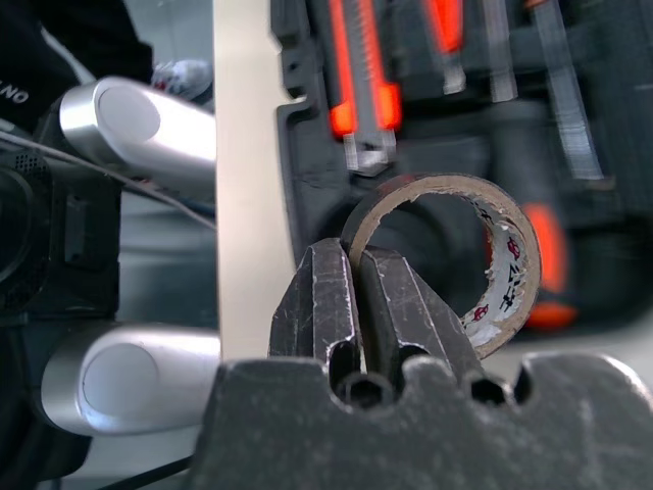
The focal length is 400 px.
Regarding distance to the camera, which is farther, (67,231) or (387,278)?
(67,231)

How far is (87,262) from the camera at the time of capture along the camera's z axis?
0.359 meters

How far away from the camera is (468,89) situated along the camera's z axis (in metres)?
0.171

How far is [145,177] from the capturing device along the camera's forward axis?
0.416 meters

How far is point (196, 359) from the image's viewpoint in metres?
0.363

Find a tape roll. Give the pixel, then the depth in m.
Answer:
(510,267), 0.107 m

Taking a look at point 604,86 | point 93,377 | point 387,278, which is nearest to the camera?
point 387,278

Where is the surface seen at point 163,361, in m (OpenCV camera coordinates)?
(-0.135, 0.103, 0.347)

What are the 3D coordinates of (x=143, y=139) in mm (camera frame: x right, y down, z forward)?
(-169, -100, 385)

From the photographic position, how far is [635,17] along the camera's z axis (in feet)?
0.521

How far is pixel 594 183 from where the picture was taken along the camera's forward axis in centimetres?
16.1

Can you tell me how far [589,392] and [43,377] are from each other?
38.4 cm

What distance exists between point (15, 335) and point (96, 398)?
3.15 inches

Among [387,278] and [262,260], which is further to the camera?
[262,260]

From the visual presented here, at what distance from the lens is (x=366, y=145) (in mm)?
172

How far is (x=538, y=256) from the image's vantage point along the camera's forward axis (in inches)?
3.96

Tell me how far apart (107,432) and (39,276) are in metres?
0.138

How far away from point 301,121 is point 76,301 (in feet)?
0.921
